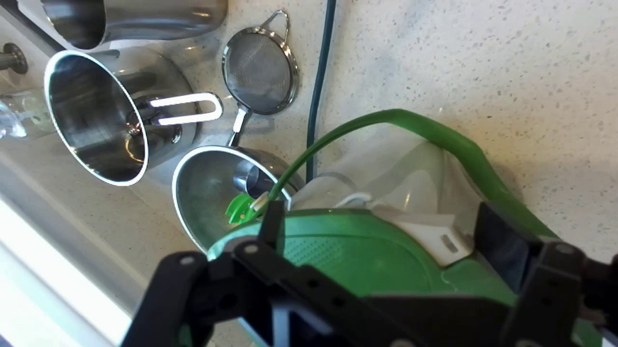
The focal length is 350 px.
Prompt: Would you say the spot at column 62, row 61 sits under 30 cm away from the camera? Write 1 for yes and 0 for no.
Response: 0

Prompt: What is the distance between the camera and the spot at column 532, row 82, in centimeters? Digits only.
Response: 31.5

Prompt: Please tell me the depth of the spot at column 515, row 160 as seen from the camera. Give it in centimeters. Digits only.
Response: 34.9

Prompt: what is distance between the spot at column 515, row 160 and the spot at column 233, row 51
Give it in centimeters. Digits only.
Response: 31.9

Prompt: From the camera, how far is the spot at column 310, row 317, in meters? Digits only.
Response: 0.082

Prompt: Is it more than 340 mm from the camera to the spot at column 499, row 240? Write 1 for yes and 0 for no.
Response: 0

